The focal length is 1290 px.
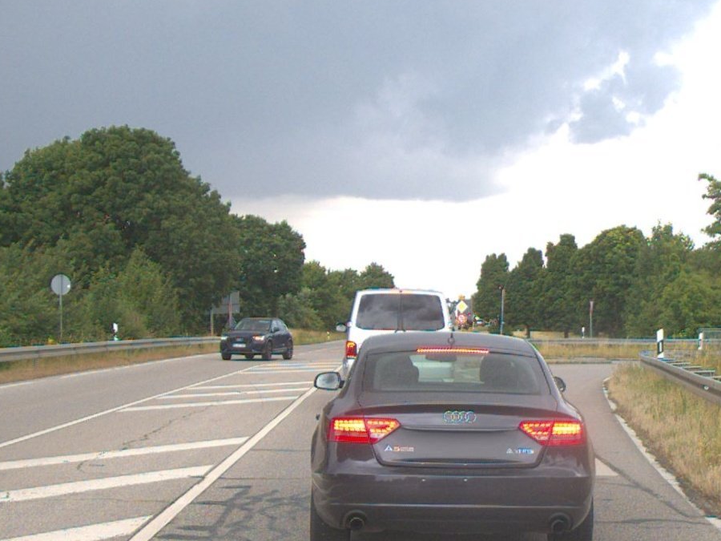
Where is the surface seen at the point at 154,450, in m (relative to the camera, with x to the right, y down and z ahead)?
(-2.34, 1.95, 14.84)

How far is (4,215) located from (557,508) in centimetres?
7196

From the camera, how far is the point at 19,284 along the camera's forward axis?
40.1 meters

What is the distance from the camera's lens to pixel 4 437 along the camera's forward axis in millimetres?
16346

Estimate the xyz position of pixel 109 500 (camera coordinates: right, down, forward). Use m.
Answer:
(-2.07, 1.81, 10.80)

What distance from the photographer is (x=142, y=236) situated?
245 feet

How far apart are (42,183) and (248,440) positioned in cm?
6526

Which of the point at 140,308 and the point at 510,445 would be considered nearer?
the point at 510,445

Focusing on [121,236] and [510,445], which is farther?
[121,236]

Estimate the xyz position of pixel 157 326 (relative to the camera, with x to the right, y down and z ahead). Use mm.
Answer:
(-9339, 2481, 60378)

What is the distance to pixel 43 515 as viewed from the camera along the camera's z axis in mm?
9984

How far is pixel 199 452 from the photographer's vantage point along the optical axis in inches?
580

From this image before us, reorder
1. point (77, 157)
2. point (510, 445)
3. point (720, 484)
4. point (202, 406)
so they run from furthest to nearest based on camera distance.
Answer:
1. point (77, 157)
2. point (202, 406)
3. point (720, 484)
4. point (510, 445)

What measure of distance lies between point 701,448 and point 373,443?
6.00m

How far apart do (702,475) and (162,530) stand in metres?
5.26

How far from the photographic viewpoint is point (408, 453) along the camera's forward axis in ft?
24.4

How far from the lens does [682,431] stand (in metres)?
15.4

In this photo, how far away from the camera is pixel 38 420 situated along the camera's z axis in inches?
758

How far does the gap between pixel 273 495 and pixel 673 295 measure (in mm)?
63974

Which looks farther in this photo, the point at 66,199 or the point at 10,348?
the point at 66,199

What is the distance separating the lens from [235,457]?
1419 cm

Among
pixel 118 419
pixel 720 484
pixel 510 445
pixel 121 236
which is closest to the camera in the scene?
pixel 510 445

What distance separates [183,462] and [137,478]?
1428 millimetres
